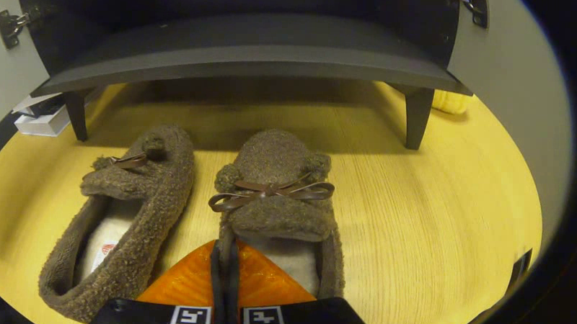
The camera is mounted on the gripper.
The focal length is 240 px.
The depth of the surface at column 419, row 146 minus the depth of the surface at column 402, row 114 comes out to -2.5 inches.
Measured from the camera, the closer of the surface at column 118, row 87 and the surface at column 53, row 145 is the surface at column 53, row 145.
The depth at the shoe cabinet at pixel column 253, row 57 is 6.5 inches.
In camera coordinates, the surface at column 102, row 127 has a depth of 10.3 inches.
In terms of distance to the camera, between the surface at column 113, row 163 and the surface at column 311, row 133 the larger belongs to the surface at column 311, row 133.
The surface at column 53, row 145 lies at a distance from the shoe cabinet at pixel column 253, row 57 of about 14.1 inches.
